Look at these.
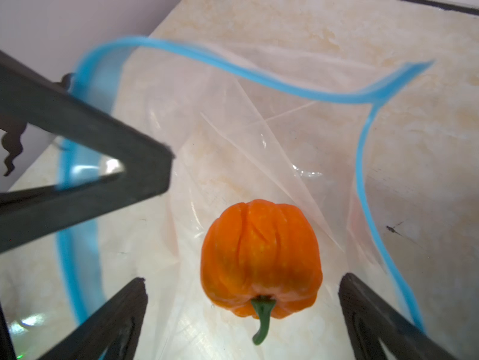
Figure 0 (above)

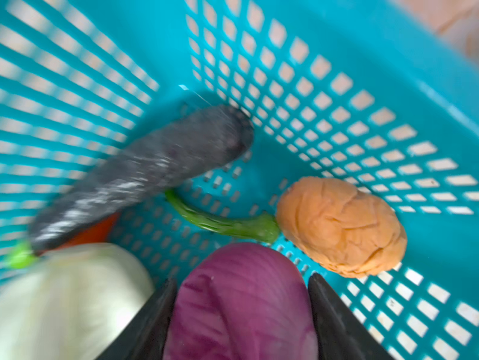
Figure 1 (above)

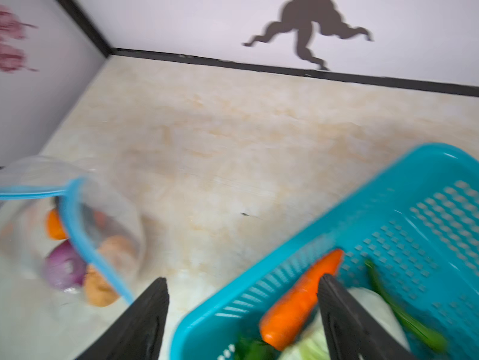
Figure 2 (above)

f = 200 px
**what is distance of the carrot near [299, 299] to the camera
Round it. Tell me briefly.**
Close to 25cm.

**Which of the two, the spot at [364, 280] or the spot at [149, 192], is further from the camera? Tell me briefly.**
The more distant is the spot at [149, 192].

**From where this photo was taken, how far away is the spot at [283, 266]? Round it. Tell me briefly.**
Around 22cm.

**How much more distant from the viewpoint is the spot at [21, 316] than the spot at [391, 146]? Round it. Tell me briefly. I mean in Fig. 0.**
It's 7cm farther away.

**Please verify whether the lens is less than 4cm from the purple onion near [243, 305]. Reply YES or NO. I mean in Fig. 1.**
NO

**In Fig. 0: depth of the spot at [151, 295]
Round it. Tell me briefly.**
26cm or so.

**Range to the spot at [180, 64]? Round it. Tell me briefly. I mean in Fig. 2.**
I'd say 50cm.

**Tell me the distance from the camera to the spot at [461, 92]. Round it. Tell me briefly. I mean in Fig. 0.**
It's roughly 23cm from the lens.

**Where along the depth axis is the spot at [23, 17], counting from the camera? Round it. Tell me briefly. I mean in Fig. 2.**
Around 46cm.

